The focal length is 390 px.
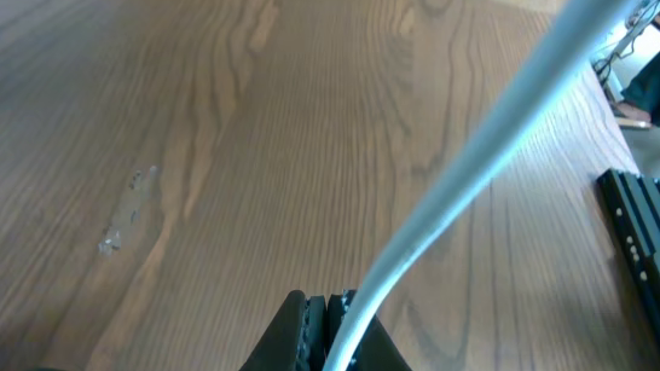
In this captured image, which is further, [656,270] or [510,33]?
[510,33]

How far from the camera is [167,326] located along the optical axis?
0.26m

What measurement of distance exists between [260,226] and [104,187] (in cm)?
12.7

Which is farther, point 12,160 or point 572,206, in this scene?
point 572,206

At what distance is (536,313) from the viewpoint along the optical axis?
1.031 ft

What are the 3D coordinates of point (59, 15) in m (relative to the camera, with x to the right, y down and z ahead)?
(-0.298, -0.188, 0.420)

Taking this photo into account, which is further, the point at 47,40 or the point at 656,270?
the point at 47,40

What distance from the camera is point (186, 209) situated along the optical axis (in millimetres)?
310

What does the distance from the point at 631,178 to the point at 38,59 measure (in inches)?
23.97

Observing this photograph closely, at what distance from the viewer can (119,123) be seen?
13.68 inches

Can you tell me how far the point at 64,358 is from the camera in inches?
9.34

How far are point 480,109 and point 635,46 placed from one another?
107.00 inches

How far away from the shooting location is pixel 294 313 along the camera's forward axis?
8.0 cm

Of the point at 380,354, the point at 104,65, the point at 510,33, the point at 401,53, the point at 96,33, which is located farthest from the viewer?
the point at 510,33

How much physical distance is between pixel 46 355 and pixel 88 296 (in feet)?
0.13

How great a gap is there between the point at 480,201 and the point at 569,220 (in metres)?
0.09

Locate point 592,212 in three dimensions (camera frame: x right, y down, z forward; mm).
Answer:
(262, 26, 392)

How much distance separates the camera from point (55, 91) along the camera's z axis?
356 millimetres

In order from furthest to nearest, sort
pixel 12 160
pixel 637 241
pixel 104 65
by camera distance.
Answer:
pixel 104 65 → pixel 637 241 → pixel 12 160

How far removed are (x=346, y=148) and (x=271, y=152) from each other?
73 mm

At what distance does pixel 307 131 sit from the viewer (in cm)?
38.4

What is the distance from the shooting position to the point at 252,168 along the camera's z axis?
346mm

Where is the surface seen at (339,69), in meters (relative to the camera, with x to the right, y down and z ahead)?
(0.010, -0.134, 0.450)
